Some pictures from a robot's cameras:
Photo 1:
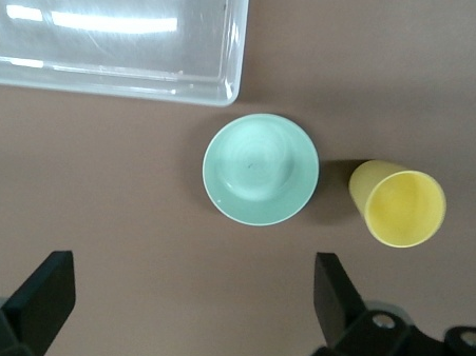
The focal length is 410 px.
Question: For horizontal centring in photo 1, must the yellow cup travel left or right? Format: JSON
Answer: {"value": "left"}

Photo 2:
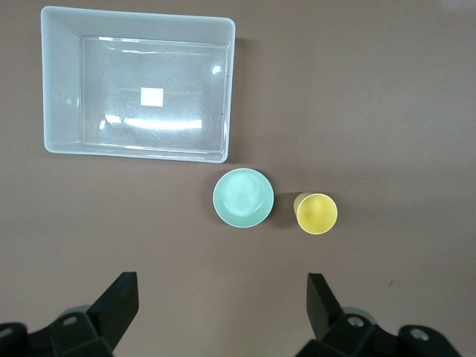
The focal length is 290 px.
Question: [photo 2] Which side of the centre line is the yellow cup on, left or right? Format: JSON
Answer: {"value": "right"}

